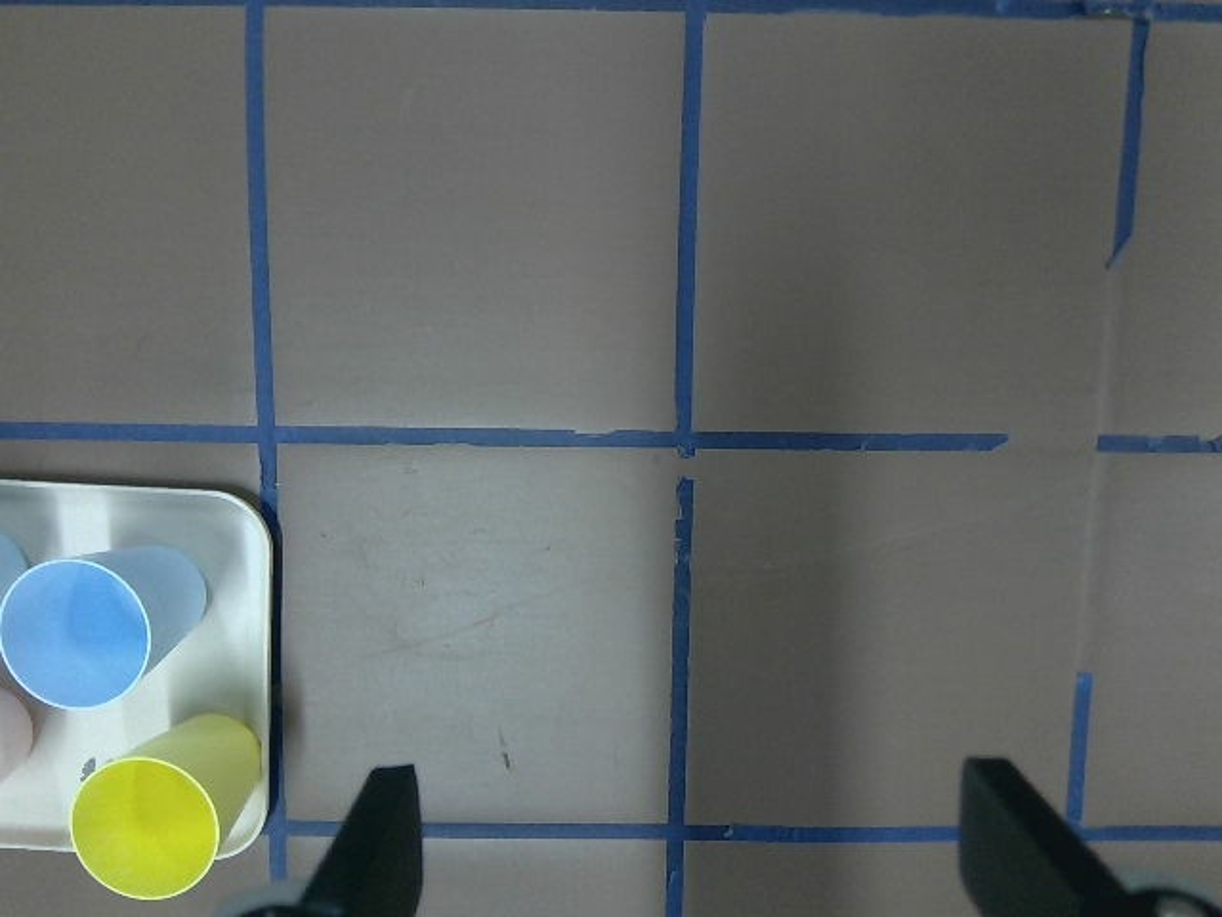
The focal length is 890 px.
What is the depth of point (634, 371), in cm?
50.2
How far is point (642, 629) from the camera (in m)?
0.52
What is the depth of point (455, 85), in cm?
48.3
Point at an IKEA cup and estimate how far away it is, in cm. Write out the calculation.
Position in the image: (90, 621)
Opposite edges: (91, 555), (117, 698)
Apparent size = sqrt((117 - 91)^2 + (698 - 555)^2) = 145 px
Physical size: about 7.4 cm
Distance from the camera = focal length * physical size / apparent size = 890 * 7.4 / 145 = 45.4 cm
